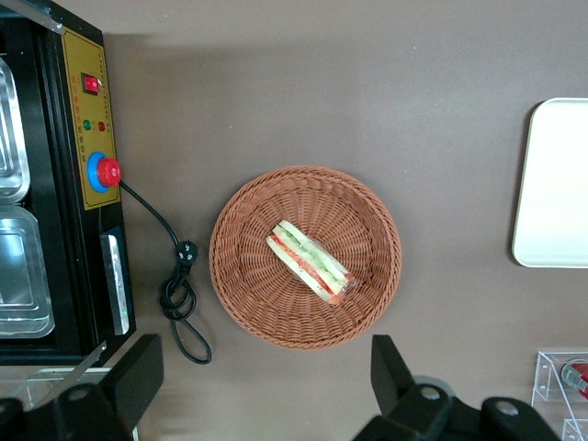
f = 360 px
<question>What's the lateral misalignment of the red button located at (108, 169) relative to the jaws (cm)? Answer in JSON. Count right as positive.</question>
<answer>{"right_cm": -25.1}</answer>
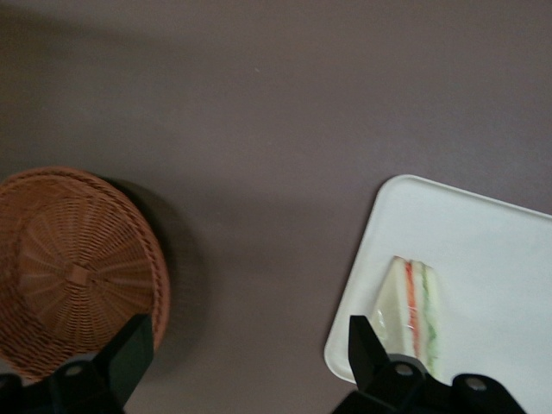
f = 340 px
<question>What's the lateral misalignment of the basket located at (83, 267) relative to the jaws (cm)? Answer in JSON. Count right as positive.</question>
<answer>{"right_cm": -25.1}</answer>
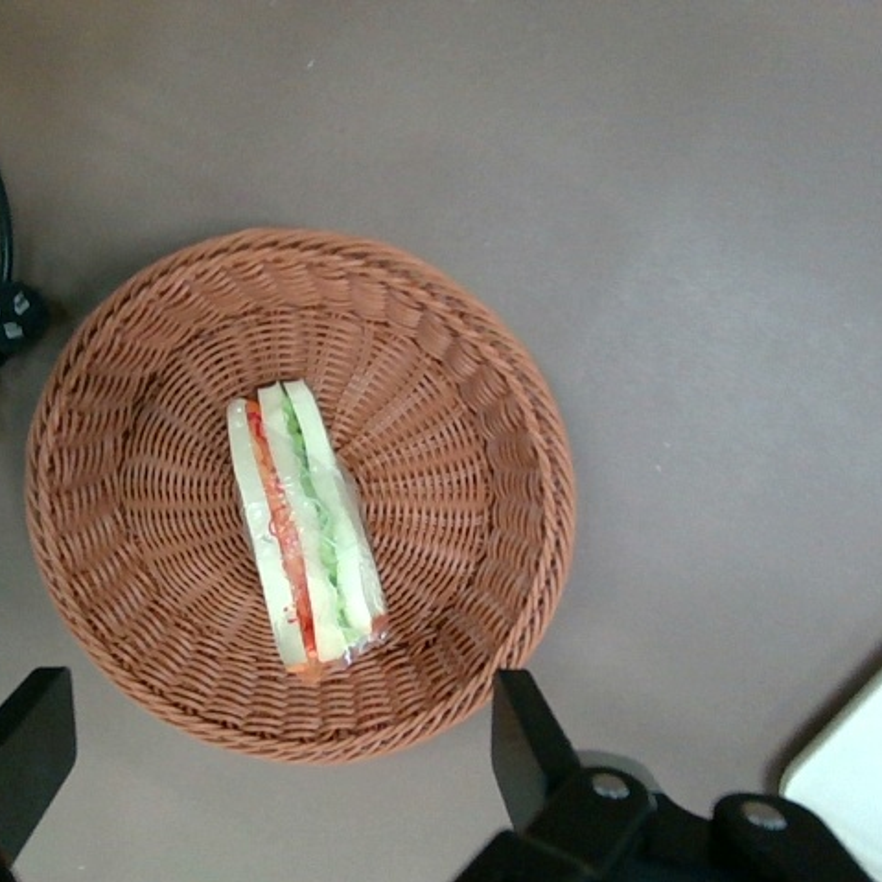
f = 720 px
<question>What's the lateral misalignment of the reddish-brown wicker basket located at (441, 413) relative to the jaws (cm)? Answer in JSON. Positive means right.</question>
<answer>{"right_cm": 6.8}</answer>
